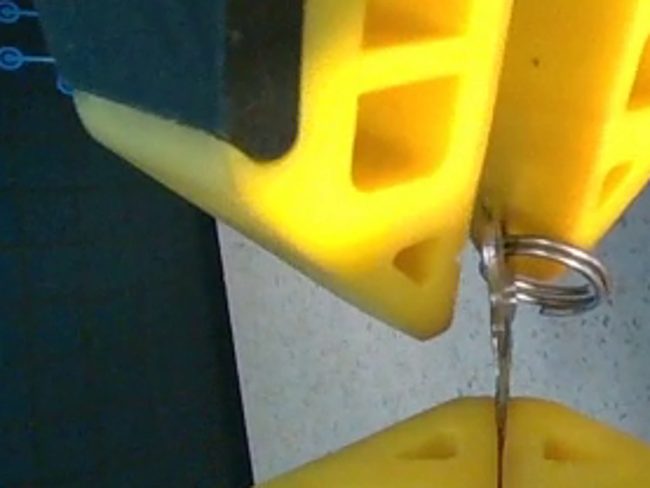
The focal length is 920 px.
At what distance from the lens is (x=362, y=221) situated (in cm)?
7.3

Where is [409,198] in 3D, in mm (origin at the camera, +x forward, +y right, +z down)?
(75, 7, -4)

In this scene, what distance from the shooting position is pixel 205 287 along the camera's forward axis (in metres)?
0.695

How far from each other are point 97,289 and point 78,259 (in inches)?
0.96

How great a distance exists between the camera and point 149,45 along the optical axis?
67 millimetres

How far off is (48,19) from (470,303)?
0.351 meters

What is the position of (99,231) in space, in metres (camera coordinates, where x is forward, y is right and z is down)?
(0.675, -0.153, -0.011)

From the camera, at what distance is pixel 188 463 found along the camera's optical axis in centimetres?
65.8

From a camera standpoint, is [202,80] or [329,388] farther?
[329,388]

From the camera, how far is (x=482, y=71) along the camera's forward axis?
70 millimetres

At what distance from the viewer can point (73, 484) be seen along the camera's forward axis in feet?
2.051

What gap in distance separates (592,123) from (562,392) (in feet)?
0.997

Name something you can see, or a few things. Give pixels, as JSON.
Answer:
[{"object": "small wire ring", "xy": [547, 270]}, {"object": "key", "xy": [505, 364]}]

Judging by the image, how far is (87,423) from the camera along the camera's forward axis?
639 mm

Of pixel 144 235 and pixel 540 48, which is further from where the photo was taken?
pixel 144 235

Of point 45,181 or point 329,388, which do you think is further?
point 45,181

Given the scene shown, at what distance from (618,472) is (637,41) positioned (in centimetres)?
3.8

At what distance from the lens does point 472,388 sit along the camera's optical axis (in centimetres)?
42.5
